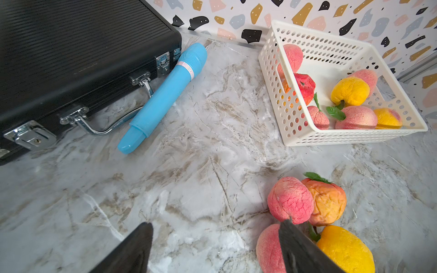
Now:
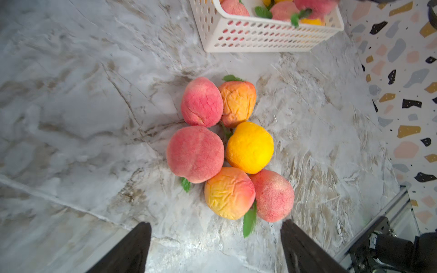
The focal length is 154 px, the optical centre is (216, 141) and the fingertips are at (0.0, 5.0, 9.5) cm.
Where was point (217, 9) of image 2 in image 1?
[310, 125]
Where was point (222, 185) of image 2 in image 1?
out of view
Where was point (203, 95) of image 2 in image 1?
[299, 200]
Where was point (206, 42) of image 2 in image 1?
[288, 139]
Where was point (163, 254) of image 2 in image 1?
out of view
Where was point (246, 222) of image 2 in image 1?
out of view
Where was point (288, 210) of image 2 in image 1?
out of view
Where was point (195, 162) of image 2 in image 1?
out of view
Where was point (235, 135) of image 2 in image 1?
[326, 241]
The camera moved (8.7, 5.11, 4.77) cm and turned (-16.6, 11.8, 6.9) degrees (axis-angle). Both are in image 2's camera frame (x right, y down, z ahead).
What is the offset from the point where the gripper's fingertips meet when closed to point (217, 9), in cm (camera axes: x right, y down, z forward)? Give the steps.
Same point in image 1: (310, 125)
Lens distortion: small, but non-square pixels can throw off triangulation
Depth ≈ 19.8 cm
Right of the camera ≈ 0.1 cm
Down from the camera ≈ -16.0 cm
Offset = (right, down, depth) - fingertips = (0.1, -16.0, 19.8) - (0.0, 5.0, 9.5) = (0.1, -21.0, 10.3) cm
Between the fingers? no
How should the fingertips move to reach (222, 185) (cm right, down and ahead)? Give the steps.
Same point in image 1: out of view, so can't triangulate
Depth ≈ 19.3 cm
Right of the camera ≈ 0.8 cm
Down from the camera ≈ 5.1 cm
Offset = (right, down, depth) - fingertips = (0.8, 5.1, 19.3) - (0.0, 5.0, 9.5) = (0.8, 0.1, 9.8) cm
Between the fingers? no
